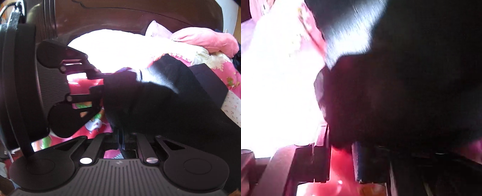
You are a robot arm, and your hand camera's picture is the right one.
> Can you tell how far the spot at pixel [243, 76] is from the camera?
12.8in
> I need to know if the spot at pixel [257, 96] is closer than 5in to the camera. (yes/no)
No
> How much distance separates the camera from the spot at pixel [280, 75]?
10.4in
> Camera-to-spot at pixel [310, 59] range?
9.6in
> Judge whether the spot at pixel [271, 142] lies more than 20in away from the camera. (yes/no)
No
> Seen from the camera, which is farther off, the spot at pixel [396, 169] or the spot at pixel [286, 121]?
The spot at pixel [286, 121]
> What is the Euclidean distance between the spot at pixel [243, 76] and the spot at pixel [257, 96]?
2.8in
